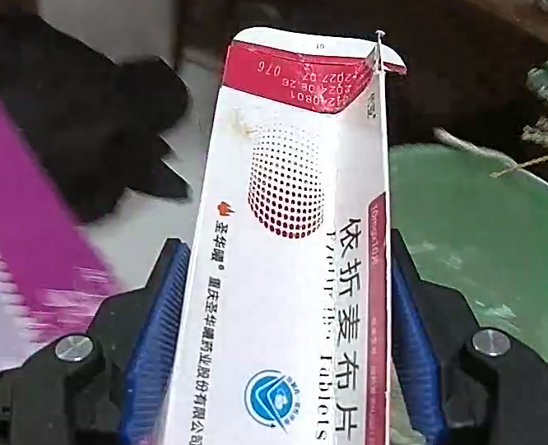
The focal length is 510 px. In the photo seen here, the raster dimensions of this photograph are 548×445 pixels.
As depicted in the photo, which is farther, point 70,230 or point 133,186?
point 133,186

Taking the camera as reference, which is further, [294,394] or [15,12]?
[15,12]

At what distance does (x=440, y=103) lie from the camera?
3.938ft

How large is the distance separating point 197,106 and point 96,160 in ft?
1.62

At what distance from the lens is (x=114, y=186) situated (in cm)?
126.2

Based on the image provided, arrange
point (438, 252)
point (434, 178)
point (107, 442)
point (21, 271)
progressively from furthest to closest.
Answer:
point (438, 252) → point (434, 178) → point (21, 271) → point (107, 442)

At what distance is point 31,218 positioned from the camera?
11.25 inches

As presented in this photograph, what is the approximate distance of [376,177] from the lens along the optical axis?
0.12 meters

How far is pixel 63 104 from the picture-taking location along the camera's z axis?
1198 millimetres

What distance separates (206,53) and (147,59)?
0.780ft

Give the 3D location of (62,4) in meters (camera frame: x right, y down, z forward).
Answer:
(-0.654, -0.639, 1.335)

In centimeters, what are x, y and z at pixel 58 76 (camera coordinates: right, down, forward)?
(-58.9, -37.5, 123.9)

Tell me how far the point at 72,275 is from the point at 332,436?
0.21 meters

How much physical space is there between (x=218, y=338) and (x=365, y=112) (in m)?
0.07

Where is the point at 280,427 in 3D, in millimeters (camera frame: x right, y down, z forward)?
(1, 42, 96)

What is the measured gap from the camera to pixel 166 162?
1.40 meters

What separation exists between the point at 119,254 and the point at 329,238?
3.718 feet

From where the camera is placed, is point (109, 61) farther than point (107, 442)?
Yes

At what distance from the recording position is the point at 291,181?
0.12 meters

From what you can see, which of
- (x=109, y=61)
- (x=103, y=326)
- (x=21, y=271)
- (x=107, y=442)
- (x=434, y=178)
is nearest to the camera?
(x=107, y=442)

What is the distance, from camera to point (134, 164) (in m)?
1.30

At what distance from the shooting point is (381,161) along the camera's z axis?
121mm

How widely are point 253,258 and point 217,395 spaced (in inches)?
1.26
